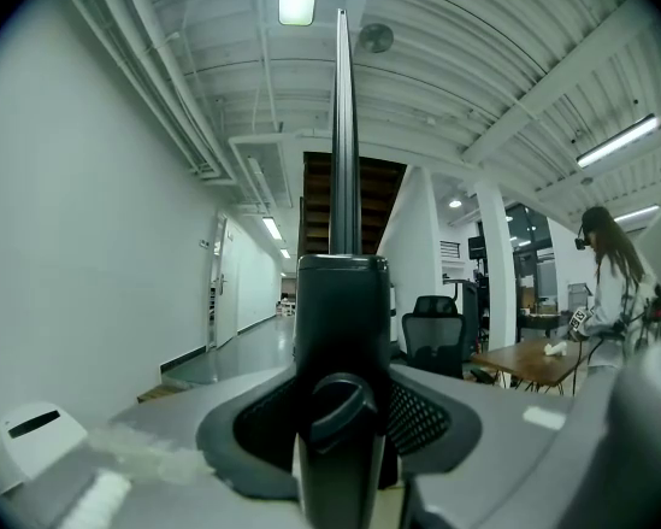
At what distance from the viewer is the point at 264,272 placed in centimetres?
385.4

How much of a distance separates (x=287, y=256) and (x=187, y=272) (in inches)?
85.50

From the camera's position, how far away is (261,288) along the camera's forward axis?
3836mm

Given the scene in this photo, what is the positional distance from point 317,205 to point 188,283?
1964 millimetres

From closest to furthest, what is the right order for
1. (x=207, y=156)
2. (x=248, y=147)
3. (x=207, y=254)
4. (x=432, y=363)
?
1. (x=432, y=363)
2. (x=207, y=156)
3. (x=248, y=147)
4. (x=207, y=254)

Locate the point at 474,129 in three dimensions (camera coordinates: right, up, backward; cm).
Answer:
(153.7, 146.6, -138.8)

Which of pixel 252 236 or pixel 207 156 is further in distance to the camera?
pixel 252 236

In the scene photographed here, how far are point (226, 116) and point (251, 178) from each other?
799mm

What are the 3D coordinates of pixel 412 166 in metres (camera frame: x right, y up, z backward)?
(1.030, 1.243, -2.045)

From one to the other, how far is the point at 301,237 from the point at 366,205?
1.118 meters

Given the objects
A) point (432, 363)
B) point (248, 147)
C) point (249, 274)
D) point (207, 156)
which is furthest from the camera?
point (249, 274)

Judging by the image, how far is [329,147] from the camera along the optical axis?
1.686 metres

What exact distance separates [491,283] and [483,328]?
1095 millimetres

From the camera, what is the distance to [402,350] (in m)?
2.061

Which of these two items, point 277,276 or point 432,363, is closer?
point 432,363

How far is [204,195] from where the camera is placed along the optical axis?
209.2 centimetres

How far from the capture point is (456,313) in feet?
4.009

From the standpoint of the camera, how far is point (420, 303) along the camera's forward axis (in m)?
1.343

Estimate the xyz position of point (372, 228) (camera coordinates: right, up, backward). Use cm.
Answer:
(66.8, 57.7, -282.4)

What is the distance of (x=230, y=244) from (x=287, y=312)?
189.3 cm

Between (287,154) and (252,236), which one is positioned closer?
(287,154)

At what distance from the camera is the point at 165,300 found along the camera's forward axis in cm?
148.5

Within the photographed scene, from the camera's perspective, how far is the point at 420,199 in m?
1.904
